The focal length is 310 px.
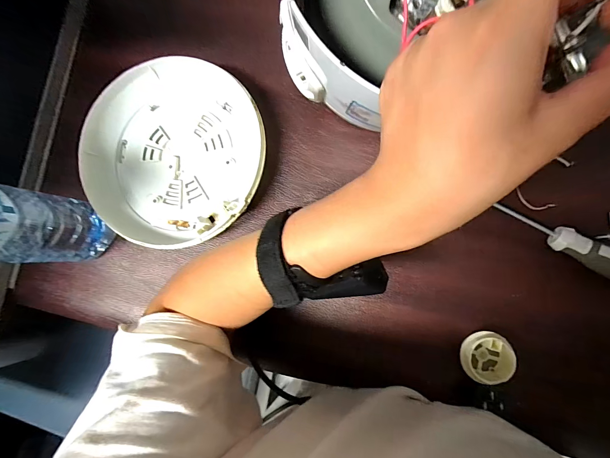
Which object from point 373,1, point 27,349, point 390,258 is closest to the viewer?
point 373,1

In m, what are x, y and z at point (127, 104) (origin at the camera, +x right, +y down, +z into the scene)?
(-0.204, -0.143, 0.360)

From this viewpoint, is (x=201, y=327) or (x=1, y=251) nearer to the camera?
(x=201, y=327)

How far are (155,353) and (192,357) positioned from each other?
0.025 meters

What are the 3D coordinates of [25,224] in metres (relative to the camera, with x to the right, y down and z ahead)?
(-0.250, -0.004, 0.279)

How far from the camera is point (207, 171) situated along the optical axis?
35.2 centimetres

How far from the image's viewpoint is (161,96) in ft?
1.231

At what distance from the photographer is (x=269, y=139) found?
0.360 meters

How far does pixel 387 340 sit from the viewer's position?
32.0 centimetres

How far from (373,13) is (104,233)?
356mm

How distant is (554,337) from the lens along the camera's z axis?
298 mm

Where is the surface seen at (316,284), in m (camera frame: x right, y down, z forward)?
(0.008, 0.038, 0.214)

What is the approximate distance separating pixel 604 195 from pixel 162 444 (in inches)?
16.78

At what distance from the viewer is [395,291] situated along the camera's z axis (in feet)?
1.075

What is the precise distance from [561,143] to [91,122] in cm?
40.9

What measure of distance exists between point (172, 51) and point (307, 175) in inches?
13.59

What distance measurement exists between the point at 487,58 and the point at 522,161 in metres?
0.047

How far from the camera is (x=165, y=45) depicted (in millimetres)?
491

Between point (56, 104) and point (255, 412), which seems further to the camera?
point (56, 104)

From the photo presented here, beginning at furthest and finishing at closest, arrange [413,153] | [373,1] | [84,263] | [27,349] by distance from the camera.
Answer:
[27,349] → [84,263] → [373,1] → [413,153]

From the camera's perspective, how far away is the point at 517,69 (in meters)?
0.112

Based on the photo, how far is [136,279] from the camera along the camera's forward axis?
0.368 m

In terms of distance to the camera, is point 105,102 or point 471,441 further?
point 105,102
